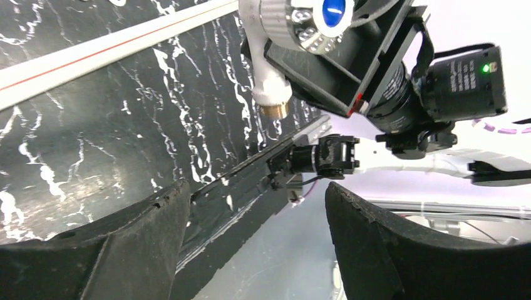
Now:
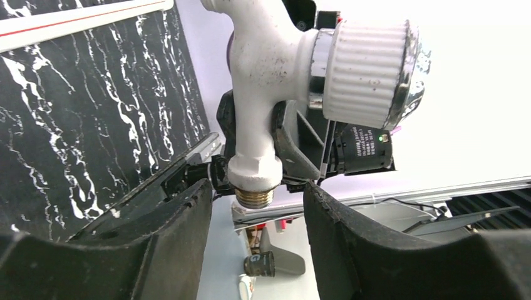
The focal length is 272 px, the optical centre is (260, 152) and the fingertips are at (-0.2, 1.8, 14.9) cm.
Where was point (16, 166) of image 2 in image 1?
[156, 134]
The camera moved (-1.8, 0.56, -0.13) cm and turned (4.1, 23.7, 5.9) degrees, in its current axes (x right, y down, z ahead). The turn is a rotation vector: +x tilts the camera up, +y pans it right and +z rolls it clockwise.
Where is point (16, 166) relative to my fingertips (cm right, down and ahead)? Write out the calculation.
In image 1: (156, 134)
Lens distortion: small, but the shift is too small to rely on once the turn is undone
Depth by eye ≈ 25.4 cm
Right of the camera ≈ -23.2 cm
Down from the camera ≈ 1.3 cm
Offset = (right, down, depth) − fingertips = (-23.2, 1.3, 25.4) − (-0.2, 1.8, 14.9) = (-23.0, -0.5, 10.5) cm
Between the fingers? no
